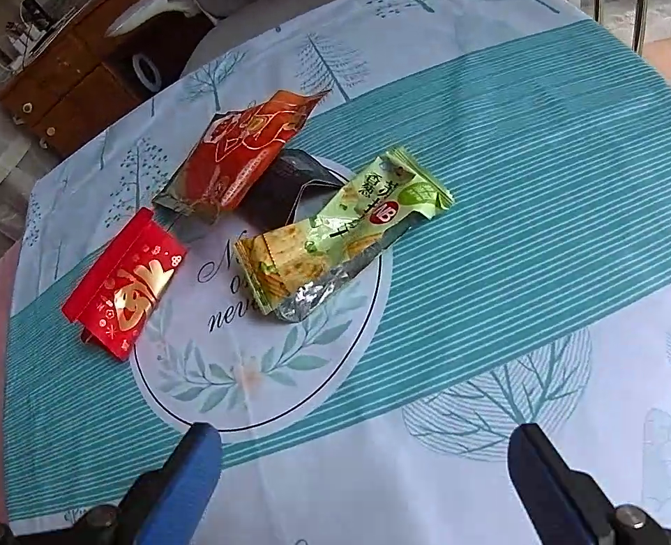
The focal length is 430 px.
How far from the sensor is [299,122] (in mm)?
260

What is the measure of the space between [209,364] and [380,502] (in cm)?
13.3

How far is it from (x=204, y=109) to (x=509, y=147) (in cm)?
29.7

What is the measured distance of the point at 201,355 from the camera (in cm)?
25.7

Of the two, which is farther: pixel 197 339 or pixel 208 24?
pixel 208 24

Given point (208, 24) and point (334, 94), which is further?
point (208, 24)

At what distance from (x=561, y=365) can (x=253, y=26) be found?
969 mm

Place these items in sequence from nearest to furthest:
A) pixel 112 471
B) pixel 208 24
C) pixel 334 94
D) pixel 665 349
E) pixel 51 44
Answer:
pixel 665 349 < pixel 112 471 < pixel 334 94 < pixel 51 44 < pixel 208 24

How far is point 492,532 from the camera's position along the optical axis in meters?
0.154

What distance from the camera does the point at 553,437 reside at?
164 mm

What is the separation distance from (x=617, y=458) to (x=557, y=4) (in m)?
0.375

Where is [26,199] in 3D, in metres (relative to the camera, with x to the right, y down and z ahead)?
(-1.077, -0.279, 1.186)

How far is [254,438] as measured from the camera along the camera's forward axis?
21.9cm

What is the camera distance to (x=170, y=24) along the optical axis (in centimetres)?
110.1

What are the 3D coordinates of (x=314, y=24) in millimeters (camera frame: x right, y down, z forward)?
(-26, -267, 402)

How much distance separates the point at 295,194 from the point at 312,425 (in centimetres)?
13.6

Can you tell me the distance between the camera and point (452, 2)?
0.345 meters

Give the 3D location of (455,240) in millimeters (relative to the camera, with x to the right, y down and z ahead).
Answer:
(65, -18, 228)

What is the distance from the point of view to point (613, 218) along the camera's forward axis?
197 mm

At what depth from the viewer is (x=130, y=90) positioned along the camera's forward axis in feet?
3.796

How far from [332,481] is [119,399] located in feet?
0.570

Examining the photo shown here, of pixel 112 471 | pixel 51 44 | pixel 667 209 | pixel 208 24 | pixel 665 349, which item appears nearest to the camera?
pixel 665 349

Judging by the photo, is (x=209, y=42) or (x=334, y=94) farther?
(x=209, y=42)
